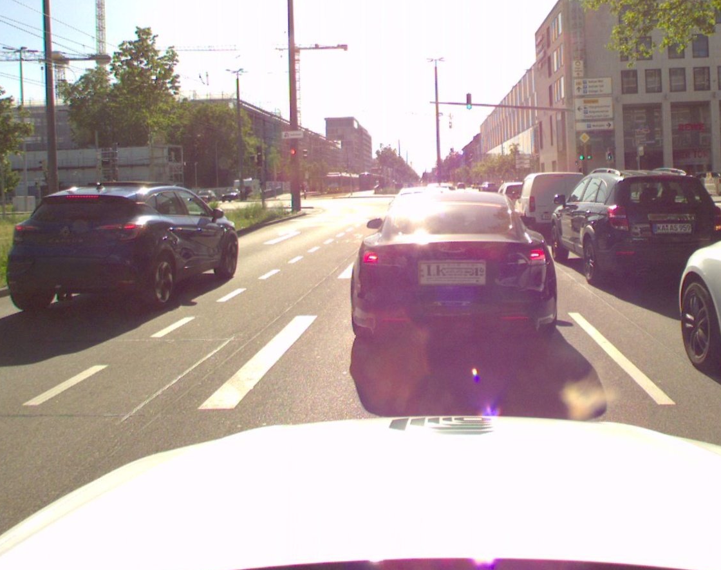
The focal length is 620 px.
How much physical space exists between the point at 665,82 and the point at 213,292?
65.1 metres

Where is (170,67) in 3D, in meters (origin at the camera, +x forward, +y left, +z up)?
(17.89, 5.40, 6.18)

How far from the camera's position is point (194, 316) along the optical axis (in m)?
7.71

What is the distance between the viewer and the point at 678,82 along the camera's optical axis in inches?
2381

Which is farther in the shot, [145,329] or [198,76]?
[198,76]

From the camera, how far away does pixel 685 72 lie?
60214 millimetres

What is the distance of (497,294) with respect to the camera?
5337 millimetres

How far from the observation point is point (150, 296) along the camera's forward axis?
785 cm

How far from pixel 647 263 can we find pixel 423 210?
12.8 ft

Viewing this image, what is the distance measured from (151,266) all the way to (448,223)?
374 centimetres

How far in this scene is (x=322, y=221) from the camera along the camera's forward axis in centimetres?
2557

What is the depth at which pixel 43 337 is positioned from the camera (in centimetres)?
697

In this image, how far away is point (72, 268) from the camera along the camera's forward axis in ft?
24.6

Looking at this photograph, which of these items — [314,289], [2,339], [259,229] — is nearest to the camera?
[2,339]

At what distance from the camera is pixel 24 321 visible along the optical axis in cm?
775

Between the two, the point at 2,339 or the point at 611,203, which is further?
the point at 611,203

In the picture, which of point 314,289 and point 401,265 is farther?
point 314,289

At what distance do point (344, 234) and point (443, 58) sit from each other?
5131 centimetres

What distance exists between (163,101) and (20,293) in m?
11.6

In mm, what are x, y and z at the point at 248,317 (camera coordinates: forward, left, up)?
(7535, 1245, -331)

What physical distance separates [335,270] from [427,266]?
5954 mm

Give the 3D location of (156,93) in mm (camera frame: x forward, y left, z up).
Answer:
(18066, 5796, 5460)

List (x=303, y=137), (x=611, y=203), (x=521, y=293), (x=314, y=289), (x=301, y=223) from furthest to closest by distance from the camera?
1. (x=303, y=137)
2. (x=301, y=223)
3. (x=314, y=289)
4. (x=611, y=203)
5. (x=521, y=293)
